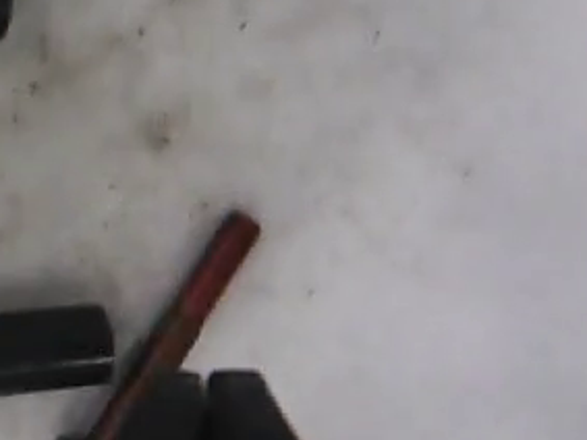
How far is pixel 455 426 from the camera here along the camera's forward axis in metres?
0.278

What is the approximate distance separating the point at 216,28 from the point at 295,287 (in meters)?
0.067

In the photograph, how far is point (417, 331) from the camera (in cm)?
27.1

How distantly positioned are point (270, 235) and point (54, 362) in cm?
6.3

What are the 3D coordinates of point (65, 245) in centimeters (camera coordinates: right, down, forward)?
(-5.2, 0.6, 23.2)

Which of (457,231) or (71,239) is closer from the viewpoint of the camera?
(71,239)

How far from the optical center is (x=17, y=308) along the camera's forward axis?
0.228 meters

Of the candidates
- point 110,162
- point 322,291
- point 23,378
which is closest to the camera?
point 23,378

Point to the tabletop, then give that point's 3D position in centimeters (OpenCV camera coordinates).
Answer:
(556, 115), at (7.0, -2.9, 28.5)

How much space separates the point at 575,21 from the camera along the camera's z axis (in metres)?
0.285

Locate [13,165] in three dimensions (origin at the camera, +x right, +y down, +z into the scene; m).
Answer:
(-0.063, -0.012, 0.226)

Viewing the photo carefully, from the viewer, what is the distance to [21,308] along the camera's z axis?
228 mm

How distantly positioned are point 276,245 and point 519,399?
0.268 ft

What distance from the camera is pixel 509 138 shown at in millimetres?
279

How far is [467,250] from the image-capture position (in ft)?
0.904

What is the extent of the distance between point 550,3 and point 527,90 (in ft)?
0.081

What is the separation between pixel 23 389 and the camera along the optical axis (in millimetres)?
216
